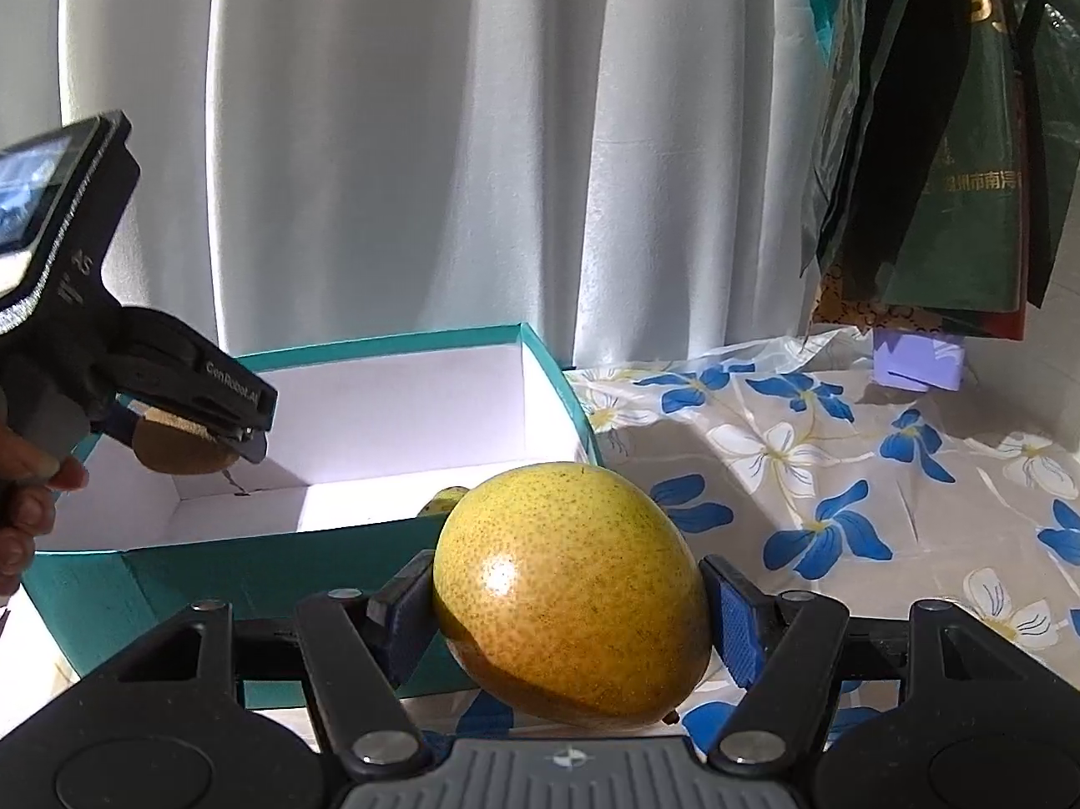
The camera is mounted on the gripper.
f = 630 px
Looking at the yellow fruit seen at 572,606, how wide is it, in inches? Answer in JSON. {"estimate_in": 2.0}
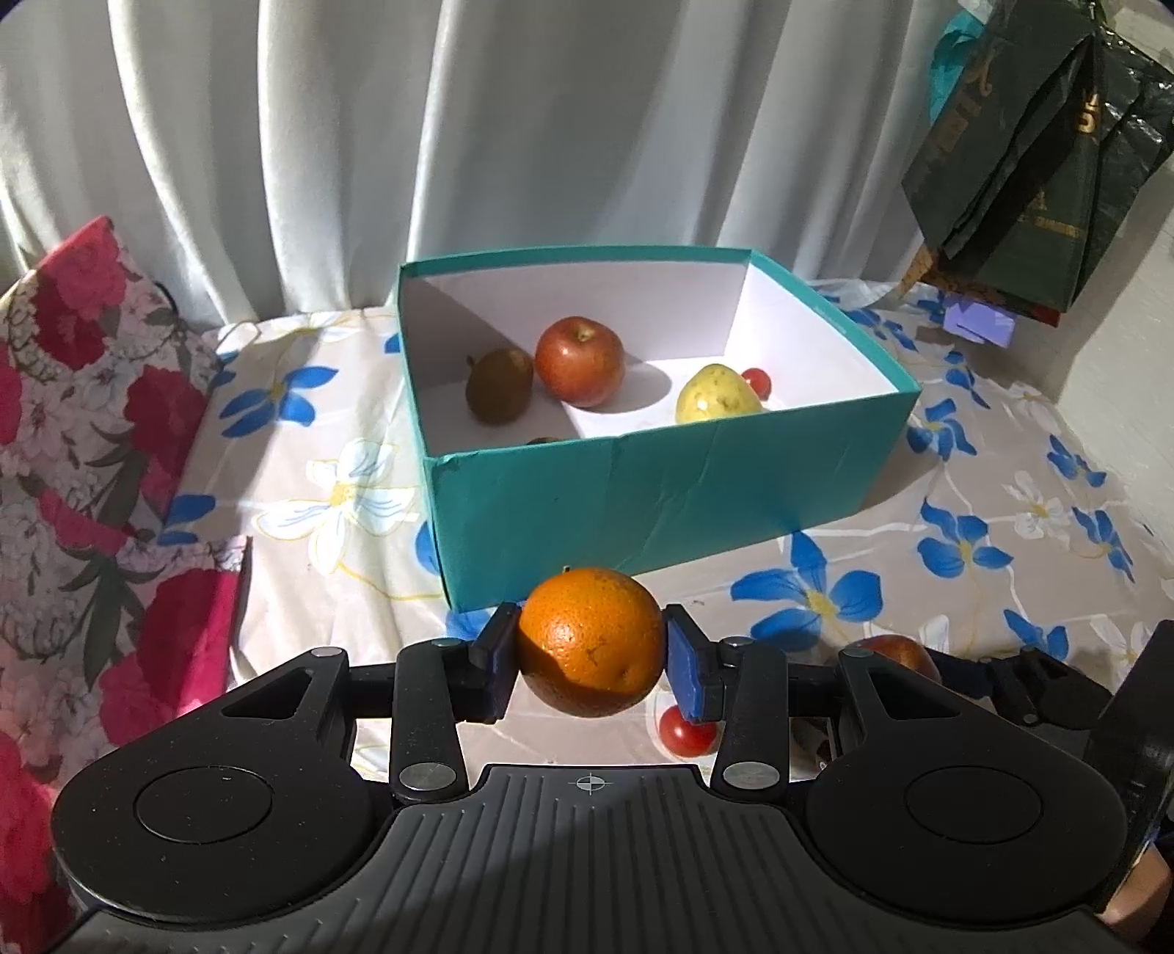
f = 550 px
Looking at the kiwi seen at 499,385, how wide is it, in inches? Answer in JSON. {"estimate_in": 1.8}
